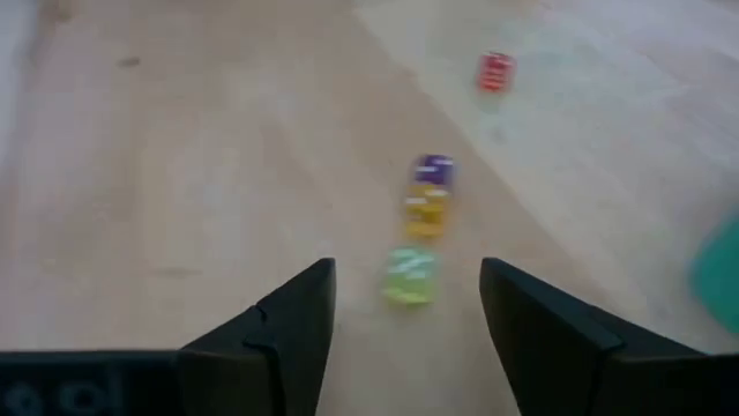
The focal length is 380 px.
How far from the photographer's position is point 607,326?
0.064m

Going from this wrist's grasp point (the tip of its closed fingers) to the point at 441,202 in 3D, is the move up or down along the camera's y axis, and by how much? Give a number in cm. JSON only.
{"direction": "up", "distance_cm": 2.1}

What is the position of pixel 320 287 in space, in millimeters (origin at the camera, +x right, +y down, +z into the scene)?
(-12, 18, 85)

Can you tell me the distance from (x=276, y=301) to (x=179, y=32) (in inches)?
9.27

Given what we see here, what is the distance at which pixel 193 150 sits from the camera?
168 millimetres

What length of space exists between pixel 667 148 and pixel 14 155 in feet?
0.993

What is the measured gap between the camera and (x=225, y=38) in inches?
9.26

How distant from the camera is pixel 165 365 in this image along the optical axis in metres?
0.034

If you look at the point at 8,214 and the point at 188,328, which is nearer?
the point at 188,328

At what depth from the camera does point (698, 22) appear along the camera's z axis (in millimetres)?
270

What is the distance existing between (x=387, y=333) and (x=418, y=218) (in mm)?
44

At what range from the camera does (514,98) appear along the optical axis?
0.201 m

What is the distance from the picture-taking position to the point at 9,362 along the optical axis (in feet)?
0.112

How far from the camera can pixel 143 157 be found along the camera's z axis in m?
0.164

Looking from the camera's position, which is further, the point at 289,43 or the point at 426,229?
the point at 289,43

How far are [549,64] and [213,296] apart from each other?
225 millimetres

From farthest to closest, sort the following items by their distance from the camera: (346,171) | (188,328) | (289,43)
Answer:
(289,43) > (346,171) > (188,328)

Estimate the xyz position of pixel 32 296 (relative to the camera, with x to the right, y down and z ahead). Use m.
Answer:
(-0.111, 0.029, 0.121)

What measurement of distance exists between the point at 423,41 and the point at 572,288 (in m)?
0.180

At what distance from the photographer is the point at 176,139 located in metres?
0.173

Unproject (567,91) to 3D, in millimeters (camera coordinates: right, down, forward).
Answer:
(110, -66, 208)

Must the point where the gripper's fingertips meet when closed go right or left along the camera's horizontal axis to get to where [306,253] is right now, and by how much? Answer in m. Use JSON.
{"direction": "left", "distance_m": 0.034}

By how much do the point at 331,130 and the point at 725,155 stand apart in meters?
0.190

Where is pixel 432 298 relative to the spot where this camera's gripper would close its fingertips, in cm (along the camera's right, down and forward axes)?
(1.0, 1.2, 1.7)

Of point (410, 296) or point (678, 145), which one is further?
point (678, 145)

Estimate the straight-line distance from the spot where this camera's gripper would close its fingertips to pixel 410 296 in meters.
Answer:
0.019

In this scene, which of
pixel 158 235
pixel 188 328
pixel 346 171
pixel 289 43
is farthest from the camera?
pixel 289 43
